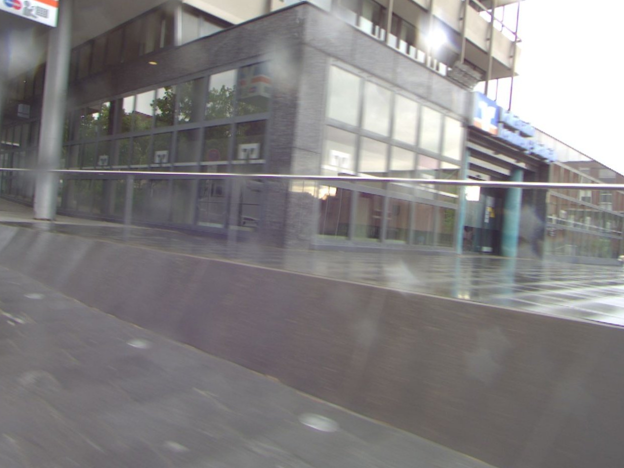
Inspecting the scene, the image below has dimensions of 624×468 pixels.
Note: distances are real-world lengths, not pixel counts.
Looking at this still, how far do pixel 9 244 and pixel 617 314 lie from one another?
760 cm

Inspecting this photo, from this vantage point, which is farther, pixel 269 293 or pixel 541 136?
pixel 541 136

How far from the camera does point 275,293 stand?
455cm

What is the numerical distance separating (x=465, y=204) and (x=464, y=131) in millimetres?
2131

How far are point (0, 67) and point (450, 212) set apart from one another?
42.9ft

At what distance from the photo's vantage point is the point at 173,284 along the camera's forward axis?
205 inches

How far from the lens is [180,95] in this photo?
1025 centimetres

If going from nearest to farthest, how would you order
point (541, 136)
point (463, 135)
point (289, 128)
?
point (289, 128) < point (463, 135) < point (541, 136)

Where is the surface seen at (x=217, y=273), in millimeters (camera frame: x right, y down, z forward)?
(-970, 389, 5013)

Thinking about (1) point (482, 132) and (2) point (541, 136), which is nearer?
(1) point (482, 132)

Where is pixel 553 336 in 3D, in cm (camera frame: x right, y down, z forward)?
(162, 67, 349)

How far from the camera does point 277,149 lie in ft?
26.7

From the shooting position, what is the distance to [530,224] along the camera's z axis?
16.6m

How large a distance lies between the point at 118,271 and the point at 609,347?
15.8 ft

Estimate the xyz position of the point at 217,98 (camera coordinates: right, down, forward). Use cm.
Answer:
(-185, -255, 948)

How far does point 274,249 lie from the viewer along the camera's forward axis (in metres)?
7.90

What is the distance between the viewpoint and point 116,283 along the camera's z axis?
5.58 m

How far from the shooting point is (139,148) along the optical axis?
37.9ft

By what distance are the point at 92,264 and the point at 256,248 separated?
9.10ft

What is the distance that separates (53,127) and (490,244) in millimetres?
13423

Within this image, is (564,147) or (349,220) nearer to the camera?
(349,220)

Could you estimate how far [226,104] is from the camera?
9327 mm

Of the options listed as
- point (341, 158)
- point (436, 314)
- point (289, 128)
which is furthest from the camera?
point (341, 158)
